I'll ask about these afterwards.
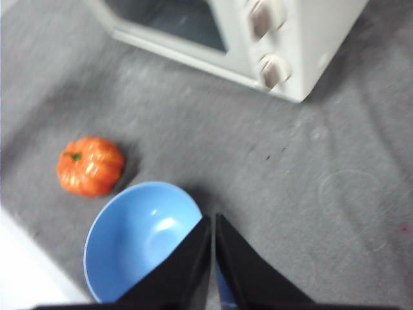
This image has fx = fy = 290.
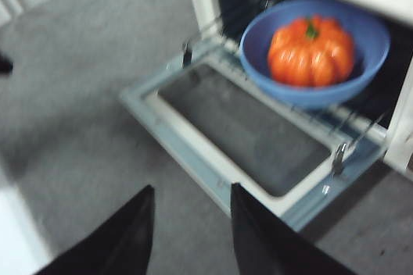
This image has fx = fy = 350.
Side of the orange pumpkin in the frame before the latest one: left.
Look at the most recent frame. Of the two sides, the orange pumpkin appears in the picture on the right.
